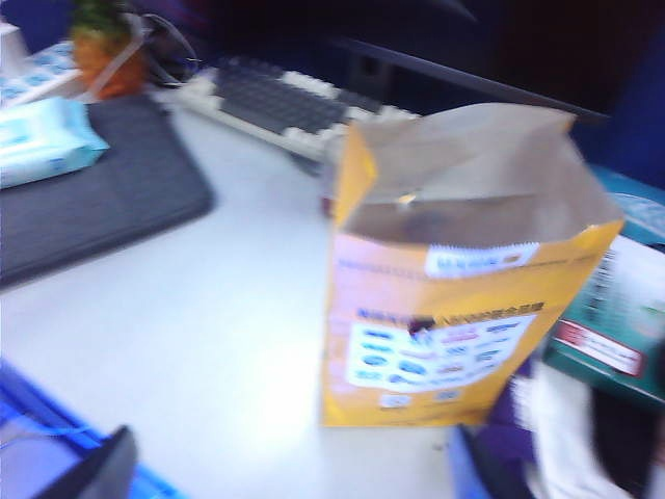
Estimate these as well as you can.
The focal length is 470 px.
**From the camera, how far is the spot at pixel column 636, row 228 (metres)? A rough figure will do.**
Roughly 0.54 m.

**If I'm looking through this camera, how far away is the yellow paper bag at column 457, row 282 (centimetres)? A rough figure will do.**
Maybe 25 cm.

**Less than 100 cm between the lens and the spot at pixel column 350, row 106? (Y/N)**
Y

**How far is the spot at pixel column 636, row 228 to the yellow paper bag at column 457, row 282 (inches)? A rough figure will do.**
The distance is about 16 in.

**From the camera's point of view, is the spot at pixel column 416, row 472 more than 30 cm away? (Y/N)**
Y

